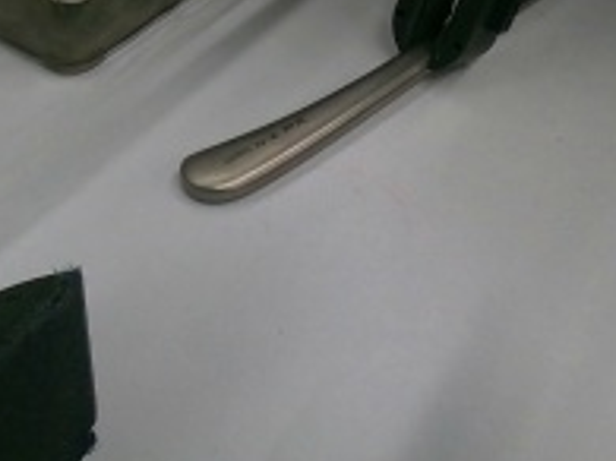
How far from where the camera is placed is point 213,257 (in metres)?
0.18

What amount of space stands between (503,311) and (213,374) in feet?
0.25

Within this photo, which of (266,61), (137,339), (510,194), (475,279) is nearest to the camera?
(137,339)

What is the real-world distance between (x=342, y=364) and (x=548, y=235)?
75 mm

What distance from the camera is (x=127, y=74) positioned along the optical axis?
217 millimetres

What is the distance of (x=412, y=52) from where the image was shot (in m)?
0.23

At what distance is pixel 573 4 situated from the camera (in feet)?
0.90

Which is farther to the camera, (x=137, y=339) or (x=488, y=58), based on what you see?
(x=488, y=58)

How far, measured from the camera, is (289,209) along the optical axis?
189 millimetres

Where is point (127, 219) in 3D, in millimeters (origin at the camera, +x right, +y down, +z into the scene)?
(-47, -3, 181)

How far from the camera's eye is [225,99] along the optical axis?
0.21m

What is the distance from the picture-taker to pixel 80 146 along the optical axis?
196 millimetres

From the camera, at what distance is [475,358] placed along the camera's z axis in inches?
6.50

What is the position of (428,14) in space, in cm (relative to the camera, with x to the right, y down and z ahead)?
(4.0, -7.1, 22.7)

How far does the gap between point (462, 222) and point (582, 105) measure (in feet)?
0.25

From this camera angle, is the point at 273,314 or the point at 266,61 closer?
the point at 273,314

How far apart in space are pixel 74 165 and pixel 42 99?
29mm
